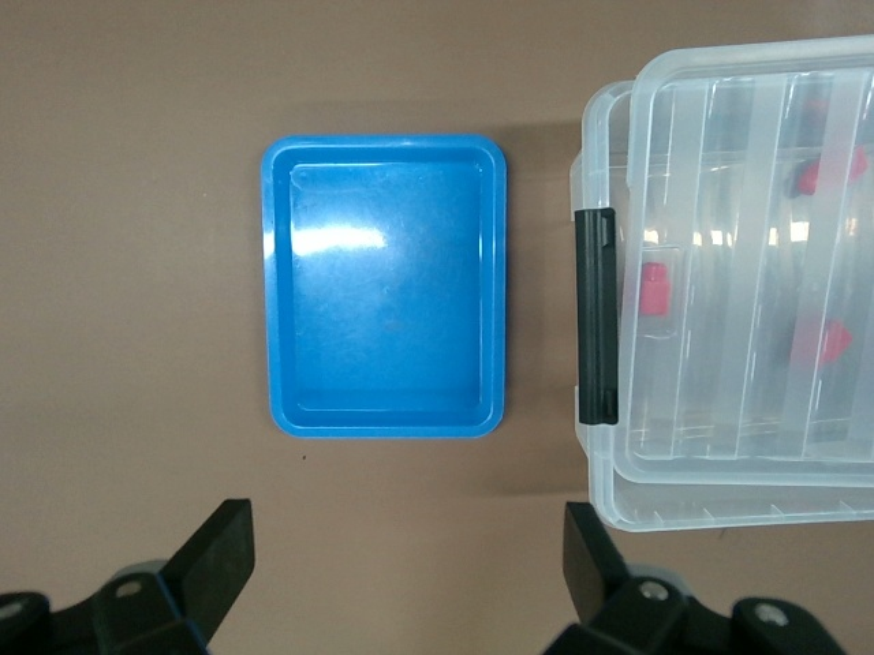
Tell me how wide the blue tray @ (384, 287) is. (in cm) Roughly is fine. 26
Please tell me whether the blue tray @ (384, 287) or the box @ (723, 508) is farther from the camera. blue tray
